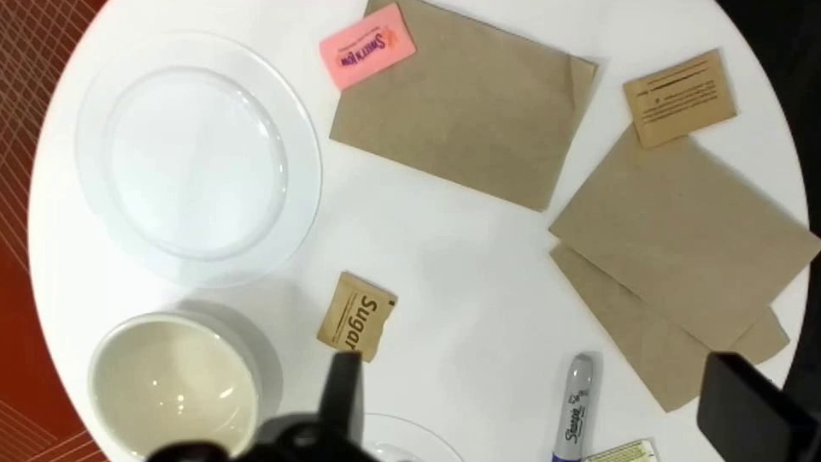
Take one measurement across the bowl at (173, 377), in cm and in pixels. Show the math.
True span: about 12.8 cm
Edge pixels: (89, 388), (259, 380)
Apparent span = sqrt((259 - 89)^2 + (388 - 380)^2) = 170 px
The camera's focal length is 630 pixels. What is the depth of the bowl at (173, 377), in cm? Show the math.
Distance = focal length * true span / apparent span = 630 * 12.8 / 170 = 47.4 cm
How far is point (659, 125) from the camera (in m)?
0.438
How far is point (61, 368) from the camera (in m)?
0.517
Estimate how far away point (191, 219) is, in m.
0.479
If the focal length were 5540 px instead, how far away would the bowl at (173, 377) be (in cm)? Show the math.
Distance = focal length * true span / apparent span = 5540 * 12.8 / 170 = 417.1 cm
